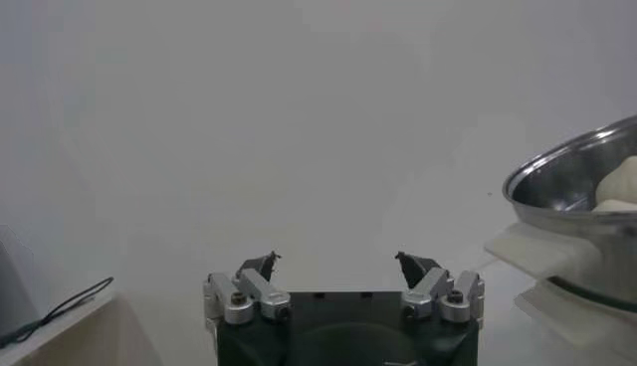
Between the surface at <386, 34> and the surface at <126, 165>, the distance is 538 mm.
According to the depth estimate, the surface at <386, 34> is 589 mm from the camera.
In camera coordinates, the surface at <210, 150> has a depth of 609 mm.
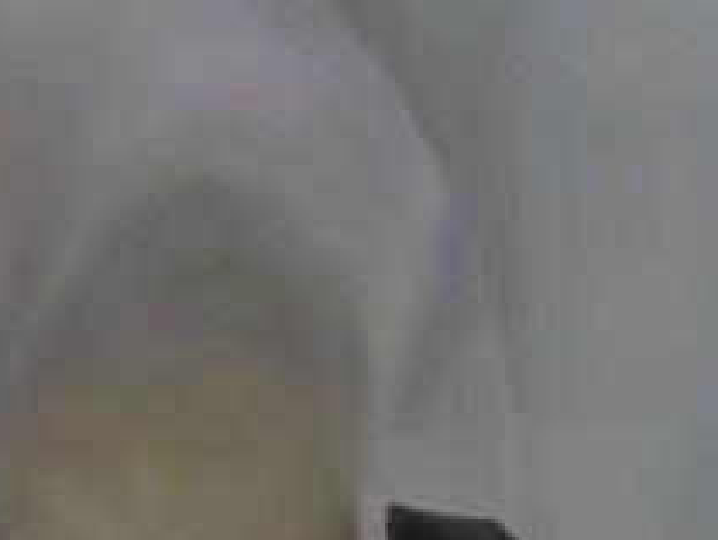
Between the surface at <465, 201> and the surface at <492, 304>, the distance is 33 mm.
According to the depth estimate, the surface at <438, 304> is 252 mm from the camera.
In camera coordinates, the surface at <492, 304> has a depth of 253 mm.
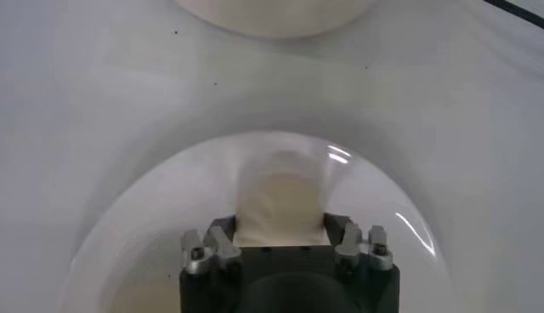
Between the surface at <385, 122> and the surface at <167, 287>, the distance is 250 mm.
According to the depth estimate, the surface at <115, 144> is 240 mm from the camera.
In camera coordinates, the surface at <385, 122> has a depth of 284 mm.
